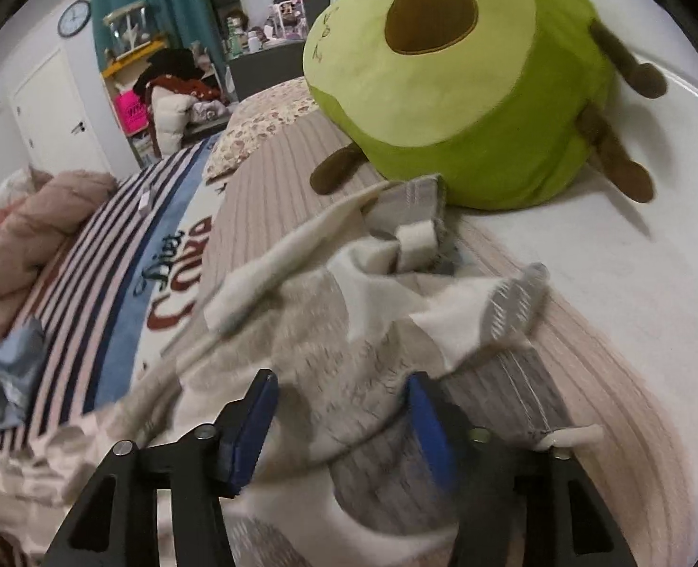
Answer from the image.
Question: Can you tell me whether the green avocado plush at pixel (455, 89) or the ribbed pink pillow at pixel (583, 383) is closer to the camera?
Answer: the ribbed pink pillow

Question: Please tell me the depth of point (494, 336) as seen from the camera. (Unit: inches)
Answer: around 4.3 inches

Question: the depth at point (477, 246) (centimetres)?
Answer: around 17.1 centimetres

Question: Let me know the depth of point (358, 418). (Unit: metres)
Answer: around 0.106 metres

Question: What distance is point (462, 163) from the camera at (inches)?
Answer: around 7.0 inches

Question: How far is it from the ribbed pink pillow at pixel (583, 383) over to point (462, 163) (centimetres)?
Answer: around 15.4 centimetres

